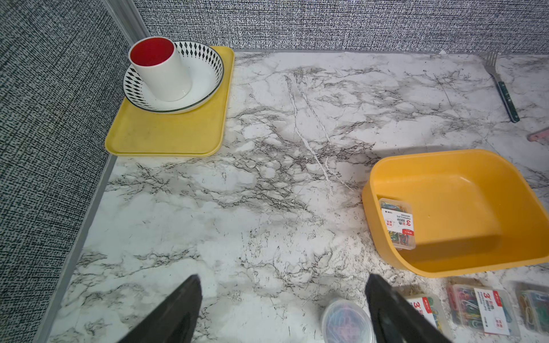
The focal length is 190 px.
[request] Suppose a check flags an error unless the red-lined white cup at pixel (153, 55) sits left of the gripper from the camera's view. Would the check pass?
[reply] yes
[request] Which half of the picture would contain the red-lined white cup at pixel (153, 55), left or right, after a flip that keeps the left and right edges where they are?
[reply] left
